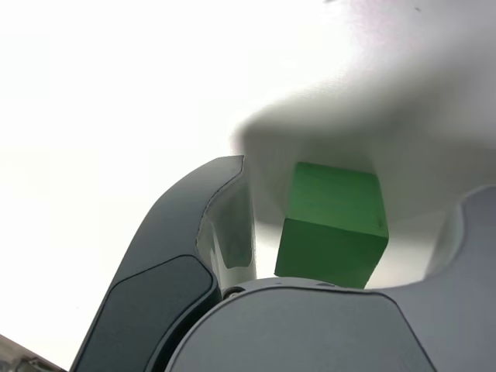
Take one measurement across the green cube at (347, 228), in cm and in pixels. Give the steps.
Actual span ~ 3.8 cm
Edges: (286, 218), (388, 235)
Apparent span = sqrt((388 - 286)**2 + (235 - 218)**2) = 103 px
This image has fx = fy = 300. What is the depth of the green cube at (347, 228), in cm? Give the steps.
Depth = focal length * actual span / apparent span = 300 * 3.8 / 103 = 11.1 cm
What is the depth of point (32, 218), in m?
0.24
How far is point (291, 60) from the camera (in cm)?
11.9
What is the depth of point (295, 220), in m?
0.12
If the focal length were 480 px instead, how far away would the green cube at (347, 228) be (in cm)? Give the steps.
Depth = focal length * actual span / apparent span = 480 * 3.8 / 103 = 17.7 cm
